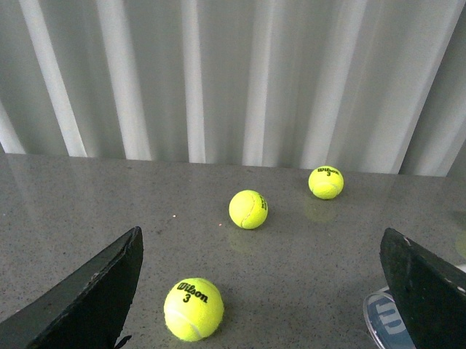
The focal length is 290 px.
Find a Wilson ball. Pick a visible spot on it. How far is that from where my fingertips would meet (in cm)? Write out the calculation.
Where the fingertips would meet: at (258, 239), depth ≈ 10.2 cm
Wilson ball: at (194, 309), depth ≈ 31.2 cm
Ahead = object depth − fingertip depth = 31.2 − 10.2 = 21.0 cm
Right of the fingertips ≈ -5.0 cm
Down from the fingertips ≈ 12.0 cm
Total distance = √(ahead² + right² + down²) = √(21.0² + (-5.0)² + 12.0²) = 24.7 cm
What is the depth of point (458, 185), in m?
0.696
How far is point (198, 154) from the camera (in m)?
0.708
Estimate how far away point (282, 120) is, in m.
0.661
